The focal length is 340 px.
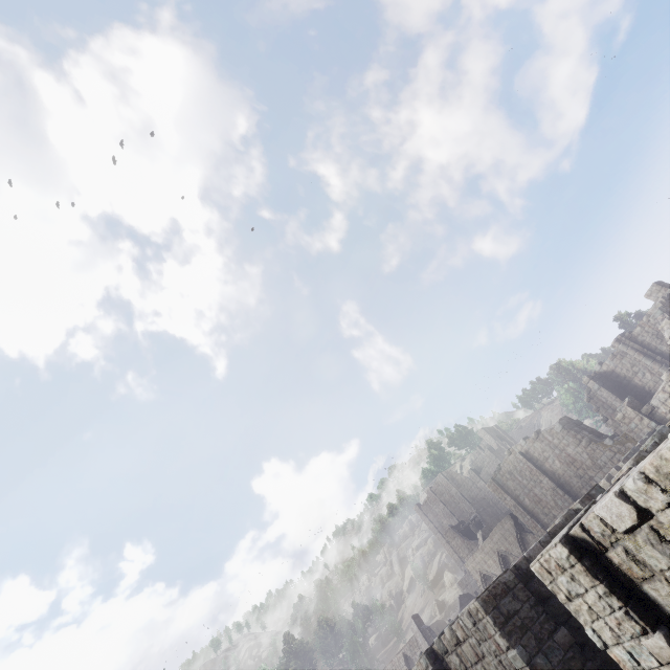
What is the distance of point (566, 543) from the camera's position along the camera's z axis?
18.0 feet

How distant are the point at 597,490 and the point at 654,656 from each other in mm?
6922

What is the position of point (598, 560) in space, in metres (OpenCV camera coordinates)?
(4.16, 3.57, 5.30)

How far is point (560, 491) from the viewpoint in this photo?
2678 centimetres

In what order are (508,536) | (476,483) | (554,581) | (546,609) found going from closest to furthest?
(554,581)
(546,609)
(508,536)
(476,483)

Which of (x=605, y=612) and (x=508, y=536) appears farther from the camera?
(x=508, y=536)

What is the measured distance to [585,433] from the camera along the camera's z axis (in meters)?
24.8

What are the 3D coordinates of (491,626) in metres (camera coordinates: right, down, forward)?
(3.59, 6.68, 7.68)

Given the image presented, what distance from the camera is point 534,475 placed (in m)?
28.4

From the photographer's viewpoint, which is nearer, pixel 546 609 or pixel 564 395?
pixel 546 609

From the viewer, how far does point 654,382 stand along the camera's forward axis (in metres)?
27.9

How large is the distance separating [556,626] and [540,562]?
10.9 feet

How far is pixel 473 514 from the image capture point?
50250 millimetres

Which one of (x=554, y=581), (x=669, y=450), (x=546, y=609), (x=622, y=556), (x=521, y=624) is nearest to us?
(x=669, y=450)

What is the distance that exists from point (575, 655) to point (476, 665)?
309cm

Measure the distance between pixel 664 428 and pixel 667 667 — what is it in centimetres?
477

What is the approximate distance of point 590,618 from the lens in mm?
5449

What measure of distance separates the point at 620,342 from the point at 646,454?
1116 inches

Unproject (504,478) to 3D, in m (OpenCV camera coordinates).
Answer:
(15.98, 13.61, 31.67)

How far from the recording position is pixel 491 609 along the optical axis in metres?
7.79

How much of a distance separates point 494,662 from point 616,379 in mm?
31245

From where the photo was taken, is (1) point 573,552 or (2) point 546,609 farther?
(2) point 546,609

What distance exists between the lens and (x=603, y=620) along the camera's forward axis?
525cm
